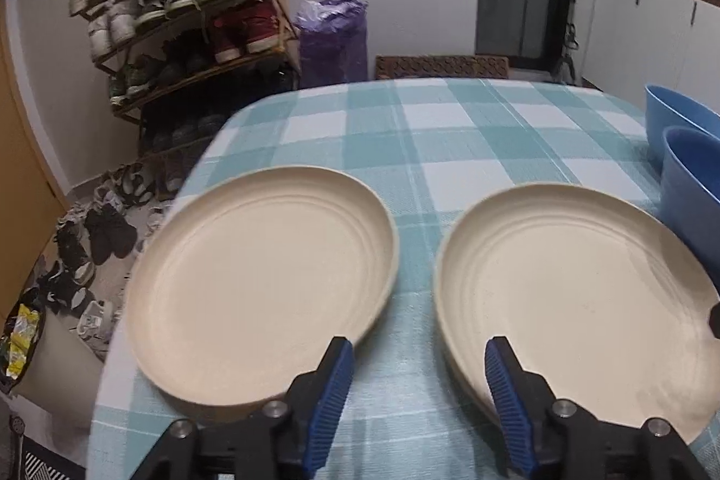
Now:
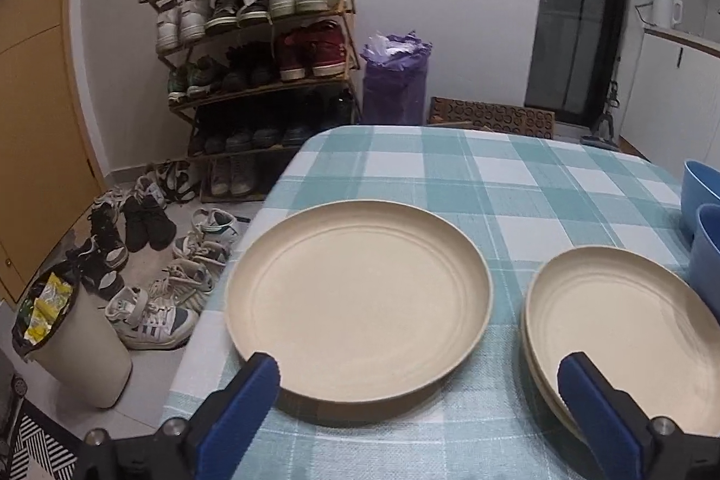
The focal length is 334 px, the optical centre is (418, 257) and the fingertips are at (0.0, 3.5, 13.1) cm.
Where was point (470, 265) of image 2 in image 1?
[378, 222]
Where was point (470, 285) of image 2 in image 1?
[377, 246]
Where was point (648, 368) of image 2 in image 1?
[622, 329]
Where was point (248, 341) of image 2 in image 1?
[149, 345]
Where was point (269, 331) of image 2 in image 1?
[169, 331]
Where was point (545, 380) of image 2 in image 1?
[458, 366]
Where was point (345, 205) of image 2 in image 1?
[250, 178]
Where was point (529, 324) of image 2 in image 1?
[440, 291]
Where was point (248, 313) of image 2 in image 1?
[151, 314]
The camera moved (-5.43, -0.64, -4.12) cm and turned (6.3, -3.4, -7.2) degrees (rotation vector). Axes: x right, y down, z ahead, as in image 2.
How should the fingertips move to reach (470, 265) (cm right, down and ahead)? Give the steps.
Same point in image 1: (378, 222)
Lens distortion: small
Without the rotation = (378, 222) rotated by (-6.3, 3.4, 7.2) degrees = (400, 255)
Shift in x = 400 - 470 = -70 px
Pixels from centre = 400 - 418 = -18 px
Depth = (focal length * move right - pixels from centre * move ahead) / shift = (334 * (-5.43) - (-18) * (-4.12)) / (-70) = (-1813.62 - 74.16) / (-70) = -1887.78 / (-70) = 27.0 cm
Right of the camera = (x - centre x) * depth / focal length = (470 - 418) * 27.0 / 334 = 4.2 cm
Down from the camera = (y - centre y) * depth / focal length = (265 - 257) * 27.0 / 334 = 0.6 cm
From the fingertips = (right, down, depth) - fingertips = (4.2, 0.6, 27.0) - (0.0, 3.5, 13.1) = (4.2, -2.9, 13.9) cm
Would closing now pinch that exact spot? no
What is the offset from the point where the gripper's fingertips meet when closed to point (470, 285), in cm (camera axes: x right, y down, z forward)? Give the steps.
Same point in image 1: (377, 246)
Lens distortion: small
Without the rotation = (377, 246) rotated by (-6.3, 3.4, 7.2) degrees = (396, 279)
Shift in x = 396 - 470 = -74 px
Pixels from centre = 396 - 418 = -22 px
Depth = (focal length * move right - pixels from centre * move ahead) / shift = (334 * (-5.43) - (-22) * (-4.12)) / (-74) = (-1813.62 - 90.64) / (-74) = -1904.26 / (-74) = 25.7 cm
Right of the camera = (x - centre x) * depth / focal length = (470 - 418) * 25.7 / 334 = 4.0 cm
Down from the camera = (y - centre y) * depth / focal length = (285 - 257) * 25.7 / 334 = 2.2 cm
From the fingertips = (right, down, depth) - fingertips = (4.0, 2.2, 25.7) - (0.0, 3.5, 13.1) = (4.0, -1.3, 12.6) cm
Would closing now pinch that exact spot? no
